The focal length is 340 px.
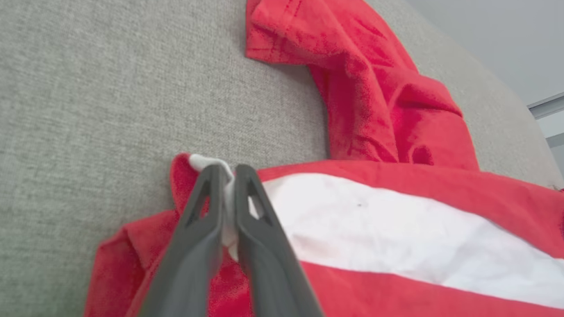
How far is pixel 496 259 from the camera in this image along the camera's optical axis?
0.178 metres

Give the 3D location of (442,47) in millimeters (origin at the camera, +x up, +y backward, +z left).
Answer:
(111, -357, -158)

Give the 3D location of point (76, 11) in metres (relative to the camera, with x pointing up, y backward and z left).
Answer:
(0.056, -0.119, 0.078)

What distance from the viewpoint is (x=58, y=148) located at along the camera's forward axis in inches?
3.94

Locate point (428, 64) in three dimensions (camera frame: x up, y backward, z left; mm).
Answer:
(84, -318, -129)

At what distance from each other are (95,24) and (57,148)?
0.054 metres

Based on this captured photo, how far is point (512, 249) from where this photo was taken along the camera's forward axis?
0.185 metres

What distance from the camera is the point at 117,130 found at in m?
0.114

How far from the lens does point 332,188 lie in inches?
5.51

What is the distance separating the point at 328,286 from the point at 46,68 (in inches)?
4.85

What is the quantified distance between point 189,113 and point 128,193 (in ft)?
0.140

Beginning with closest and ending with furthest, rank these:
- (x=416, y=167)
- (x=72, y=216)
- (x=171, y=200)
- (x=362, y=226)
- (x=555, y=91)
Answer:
(x=72, y=216) < (x=171, y=200) < (x=362, y=226) < (x=416, y=167) < (x=555, y=91)

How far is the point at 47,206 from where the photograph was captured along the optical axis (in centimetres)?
9.3

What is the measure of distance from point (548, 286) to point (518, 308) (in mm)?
31

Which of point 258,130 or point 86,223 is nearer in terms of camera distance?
point 86,223

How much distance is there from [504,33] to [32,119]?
98.6 cm

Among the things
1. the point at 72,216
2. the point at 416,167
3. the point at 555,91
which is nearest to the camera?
the point at 72,216

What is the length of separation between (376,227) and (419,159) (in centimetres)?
6.0

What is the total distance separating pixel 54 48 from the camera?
0.109 meters

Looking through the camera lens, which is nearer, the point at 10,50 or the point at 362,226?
the point at 10,50

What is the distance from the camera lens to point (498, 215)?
183mm

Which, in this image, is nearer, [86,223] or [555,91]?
[86,223]

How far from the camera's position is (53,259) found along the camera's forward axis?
91 mm
